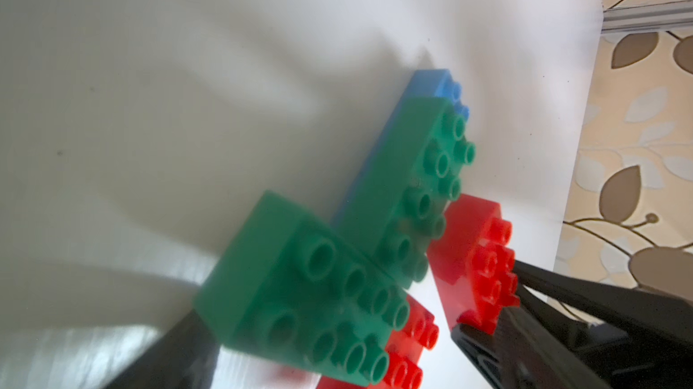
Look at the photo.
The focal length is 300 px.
fingertips to the green brick at (x=405, y=191), forward component along the approach axis only in millimetres? Digits only. 27
What lateral offset do the fingertips have to make up to be aligned with the green brick at (x=405, y=191) in millimetres? 17 to the right
How much should the hand move up or down, in its own frame, to line up with the green brick at (x=405, y=191) in millimetres? 28 up
